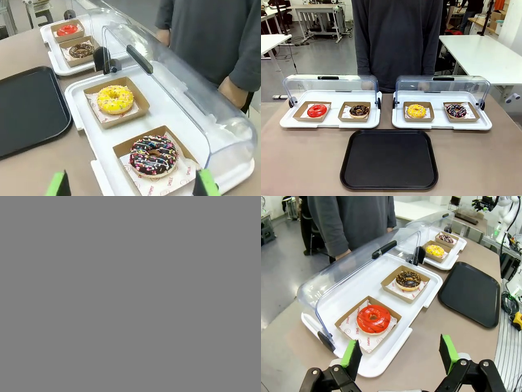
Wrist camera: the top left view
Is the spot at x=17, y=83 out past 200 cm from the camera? no
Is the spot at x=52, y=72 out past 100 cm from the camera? no
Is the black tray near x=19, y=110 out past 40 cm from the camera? yes
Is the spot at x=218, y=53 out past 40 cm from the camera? yes
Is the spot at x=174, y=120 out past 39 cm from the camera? yes
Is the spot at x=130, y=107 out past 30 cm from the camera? yes
